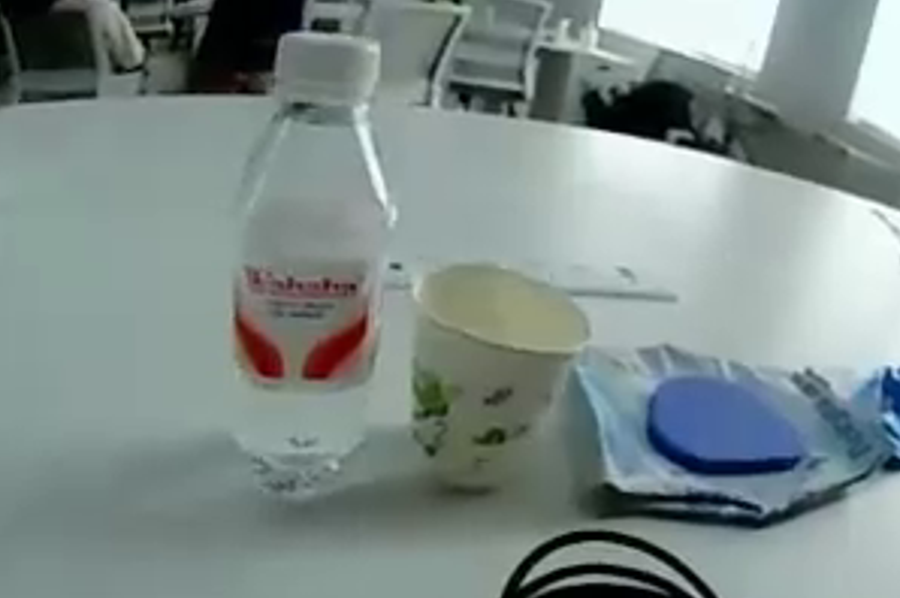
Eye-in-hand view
(1) Guess the length of the paper cup at [466, 382]. Give it in cm. Round it. Reply in plain English.
Solution: Around 9 centimeters, longest side.
